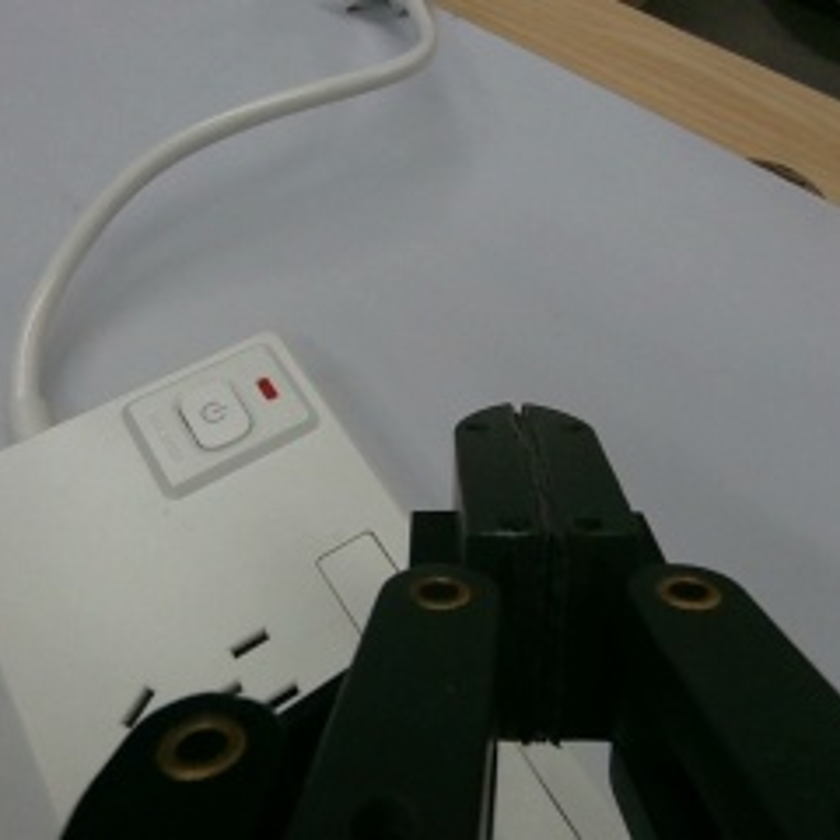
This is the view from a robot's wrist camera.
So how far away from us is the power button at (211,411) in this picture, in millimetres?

Roughly 176 millimetres from the viewpoint.

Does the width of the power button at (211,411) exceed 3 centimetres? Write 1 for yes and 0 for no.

0

